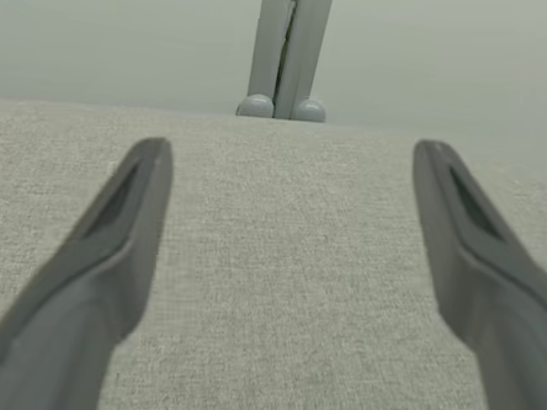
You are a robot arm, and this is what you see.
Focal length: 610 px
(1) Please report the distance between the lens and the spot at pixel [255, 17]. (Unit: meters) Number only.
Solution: 0.637
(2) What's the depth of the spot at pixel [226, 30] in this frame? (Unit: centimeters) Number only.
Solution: 64.1
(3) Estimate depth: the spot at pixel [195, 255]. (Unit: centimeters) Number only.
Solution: 27.4
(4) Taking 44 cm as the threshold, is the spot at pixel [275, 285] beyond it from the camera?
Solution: No.
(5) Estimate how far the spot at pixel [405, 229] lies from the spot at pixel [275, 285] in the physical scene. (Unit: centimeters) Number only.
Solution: 8.6
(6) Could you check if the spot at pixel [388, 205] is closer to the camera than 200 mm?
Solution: No.
